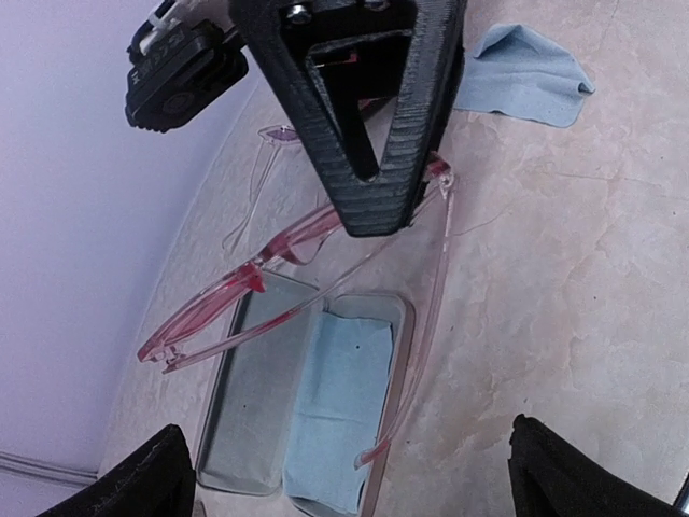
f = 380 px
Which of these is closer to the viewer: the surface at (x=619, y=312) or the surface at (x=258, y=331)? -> surface at (x=619, y=312)
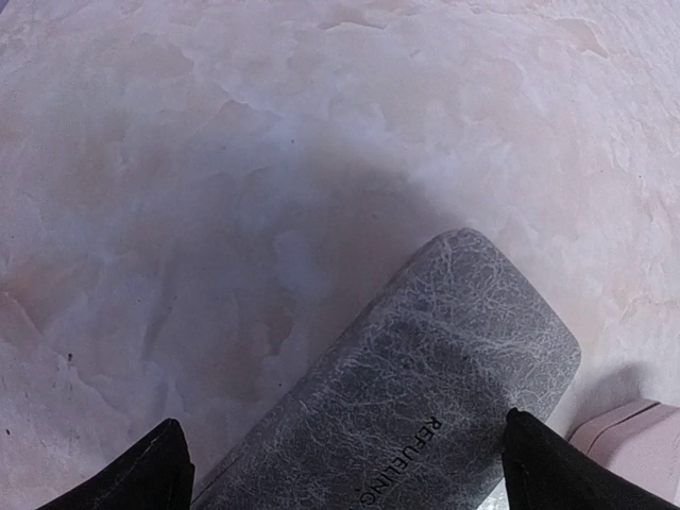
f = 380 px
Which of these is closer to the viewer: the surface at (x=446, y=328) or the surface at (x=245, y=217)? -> surface at (x=446, y=328)
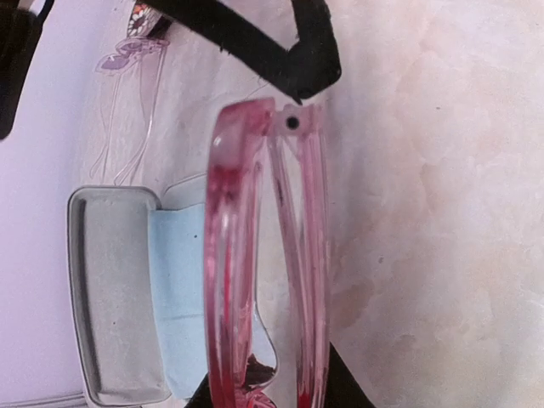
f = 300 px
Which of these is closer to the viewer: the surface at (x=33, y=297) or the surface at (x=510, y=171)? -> surface at (x=510, y=171)
